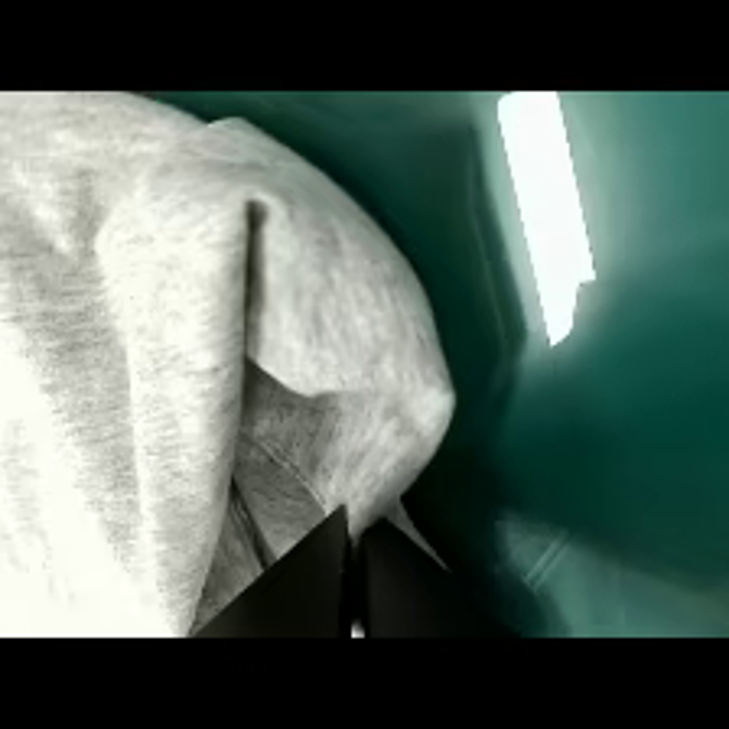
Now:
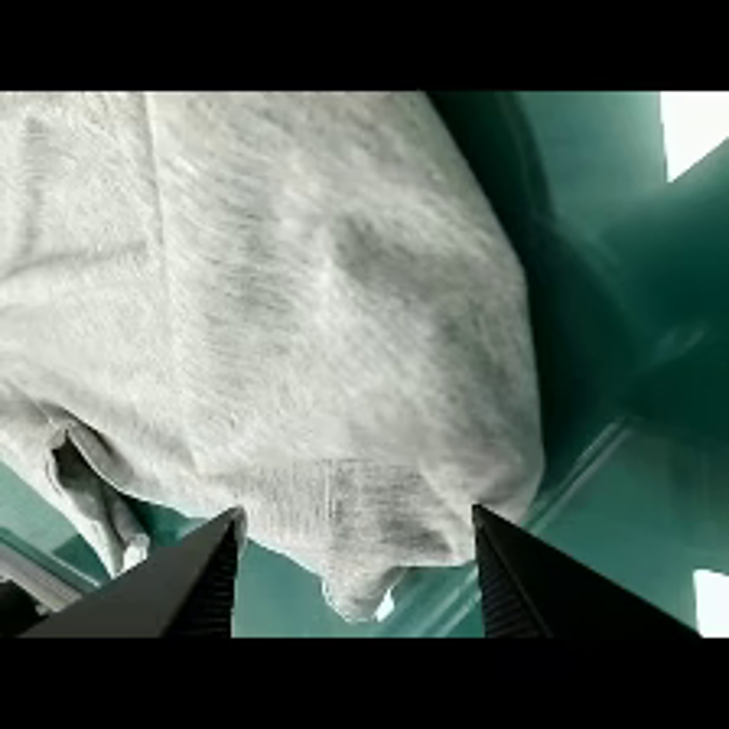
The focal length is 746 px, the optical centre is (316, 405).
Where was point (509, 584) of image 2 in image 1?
on the gripper
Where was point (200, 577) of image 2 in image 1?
on the gripper
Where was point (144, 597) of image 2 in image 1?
on the gripper
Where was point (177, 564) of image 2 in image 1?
on the gripper
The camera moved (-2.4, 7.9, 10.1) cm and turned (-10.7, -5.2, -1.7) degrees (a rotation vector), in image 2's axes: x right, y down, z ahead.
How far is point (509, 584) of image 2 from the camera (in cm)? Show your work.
In image 1: it moves with the camera, so can't triangulate
Estimated depth: about 16.0 cm
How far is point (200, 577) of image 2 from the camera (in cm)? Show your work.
In image 1: it moves with the camera, so can't triangulate
Estimated depth: about 15.8 cm
